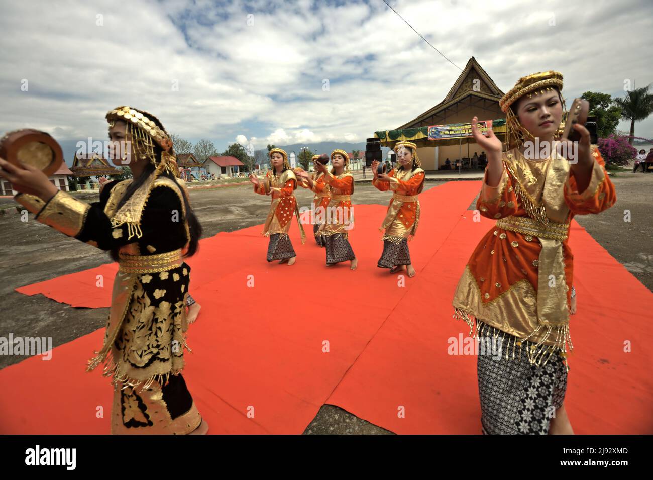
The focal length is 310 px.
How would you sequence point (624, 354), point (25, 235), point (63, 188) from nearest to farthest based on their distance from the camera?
point (624, 354), point (25, 235), point (63, 188)

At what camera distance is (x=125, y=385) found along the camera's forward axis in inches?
62.4

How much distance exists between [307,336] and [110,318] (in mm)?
1645

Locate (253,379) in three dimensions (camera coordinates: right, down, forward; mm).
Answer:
(-550, 1051, 2320)

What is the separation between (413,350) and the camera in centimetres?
260

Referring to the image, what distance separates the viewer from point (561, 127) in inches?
64.5

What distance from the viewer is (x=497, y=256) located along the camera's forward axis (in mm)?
1614

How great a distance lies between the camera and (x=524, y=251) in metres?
1.53

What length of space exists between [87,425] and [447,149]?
27.1 metres

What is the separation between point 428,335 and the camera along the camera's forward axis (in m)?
2.80

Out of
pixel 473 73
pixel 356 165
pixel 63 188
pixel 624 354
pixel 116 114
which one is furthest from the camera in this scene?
pixel 356 165

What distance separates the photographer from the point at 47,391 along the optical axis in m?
2.24

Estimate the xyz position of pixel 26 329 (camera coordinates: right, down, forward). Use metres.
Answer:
(-3.11, 0.93, 3.21)

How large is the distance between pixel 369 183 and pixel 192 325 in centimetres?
1983

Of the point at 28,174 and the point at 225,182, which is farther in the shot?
the point at 225,182

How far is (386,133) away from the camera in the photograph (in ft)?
65.9

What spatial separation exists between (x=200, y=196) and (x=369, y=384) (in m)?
19.3

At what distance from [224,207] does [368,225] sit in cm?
750

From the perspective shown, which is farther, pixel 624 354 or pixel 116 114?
pixel 624 354

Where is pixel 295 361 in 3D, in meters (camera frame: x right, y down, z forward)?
(-0.25, 0.99, 2.52)

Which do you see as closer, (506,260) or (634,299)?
(506,260)

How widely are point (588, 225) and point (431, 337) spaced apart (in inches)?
245

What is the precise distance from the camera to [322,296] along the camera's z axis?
146 inches
